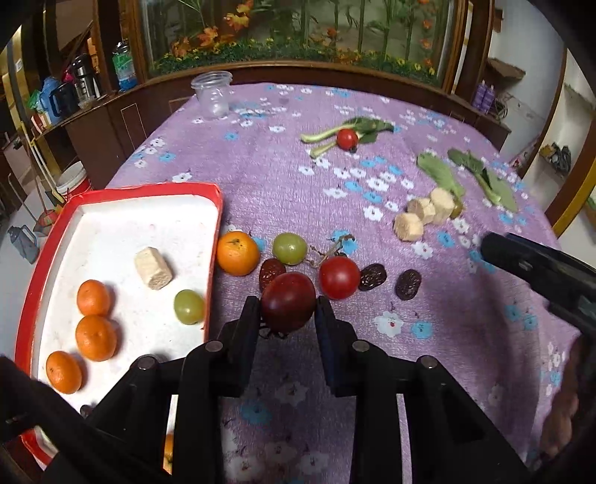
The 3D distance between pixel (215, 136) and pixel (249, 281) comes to 0.26 m.
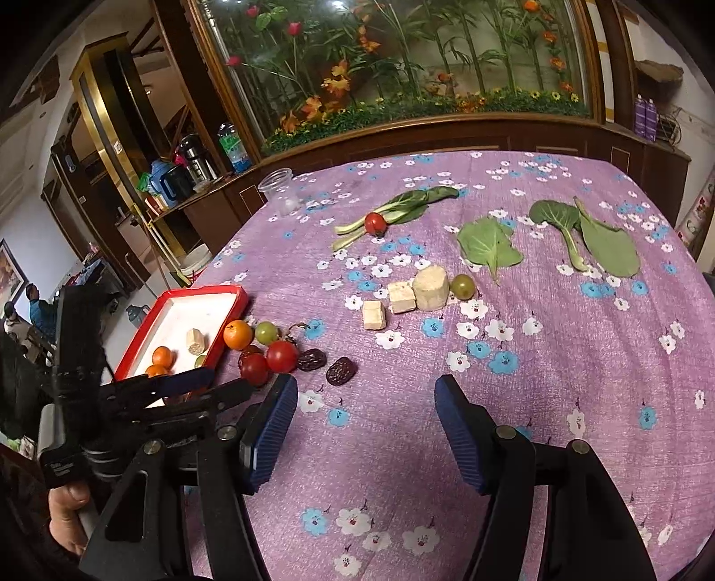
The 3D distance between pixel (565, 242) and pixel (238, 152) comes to 1.56 m.
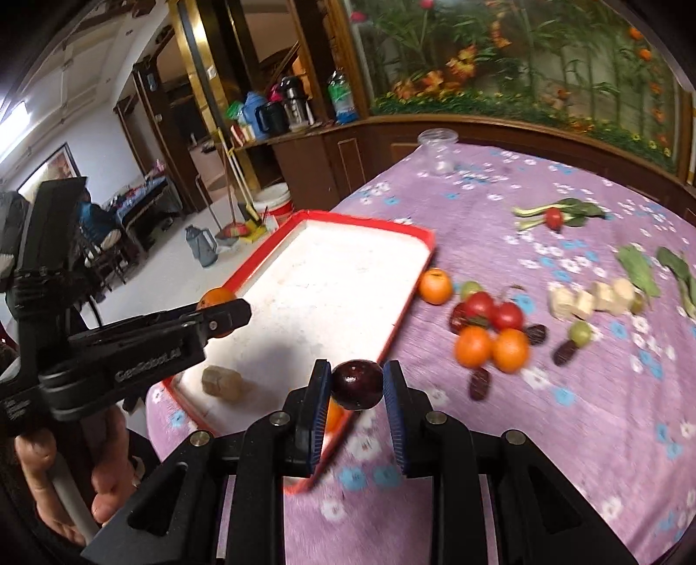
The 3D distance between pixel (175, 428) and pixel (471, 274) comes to 0.36 m.
